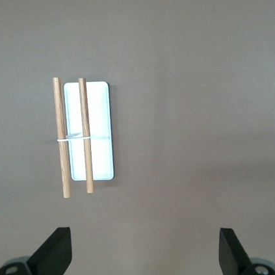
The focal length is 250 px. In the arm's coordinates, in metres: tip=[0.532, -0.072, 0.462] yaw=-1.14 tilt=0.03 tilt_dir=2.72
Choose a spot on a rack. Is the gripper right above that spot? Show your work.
Rack: pixel (88, 135)
Where the gripper would land: (161, 152)
Offset right in the picture: about -0.149 m
Offset up in the picture: about 0.052 m
Picture right, in the arm's axes = (cos(yaw), sin(yaw)) = (cos(-1.14), sin(-1.14)) = (0.418, -0.909)
Picture up, in the arm's axes = (-sin(yaw), cos(yaw)) = (0.909, 0.418)
Move = offset right * picture right + offset up * picture up = -0.149 * (0.418, -0.909) + 0.052 * (0.909, 0.418) = (-0.015, 0.157) m
New position = tip + move = (0.532, -0.072) + (-0.015, 0.157) = (0.517, 0.085) m
Distance to move = sqrt((-0.015)^2 + 0.157^2) = 0.158 m
Lined up (within 0.02 m)? 0.158 >= 0.02, so no
